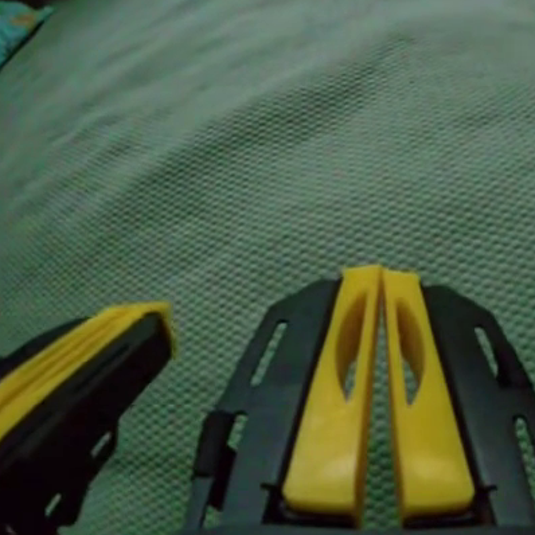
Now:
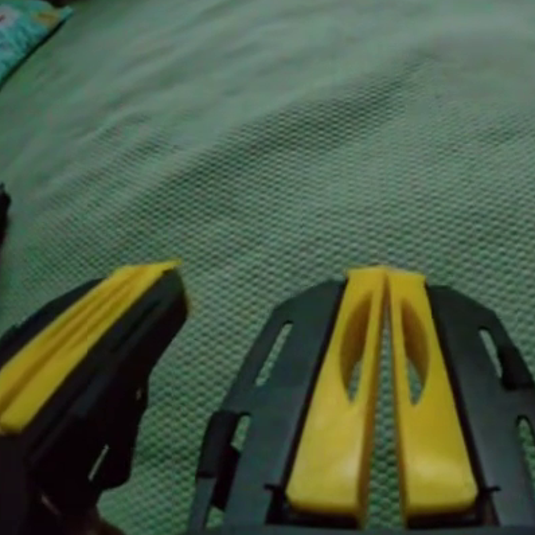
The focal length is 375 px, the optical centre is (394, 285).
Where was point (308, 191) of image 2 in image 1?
[276, 187]
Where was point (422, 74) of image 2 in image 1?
[396, 59]
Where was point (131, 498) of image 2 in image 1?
[110, 505]
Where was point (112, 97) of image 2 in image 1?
[86, 98]
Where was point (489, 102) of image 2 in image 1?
[466, 86]
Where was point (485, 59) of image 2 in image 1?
[463, 42]
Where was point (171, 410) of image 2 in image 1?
[144, 417]
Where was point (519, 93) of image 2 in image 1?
[498, 75]
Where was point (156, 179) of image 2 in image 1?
[127, 181]
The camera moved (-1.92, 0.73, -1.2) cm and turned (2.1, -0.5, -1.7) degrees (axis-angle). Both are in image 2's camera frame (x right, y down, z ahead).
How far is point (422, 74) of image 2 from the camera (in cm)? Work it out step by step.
Same point in image 1: (396, 59)
Lens distortion: too large to triangulate
Estimated depth ≈ 38.8 cm
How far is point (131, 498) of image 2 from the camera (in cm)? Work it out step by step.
Same point in image 1: (110, 505)
Lens distortion: too large to triangulate
Estimated depth ≈ 20.8 cm
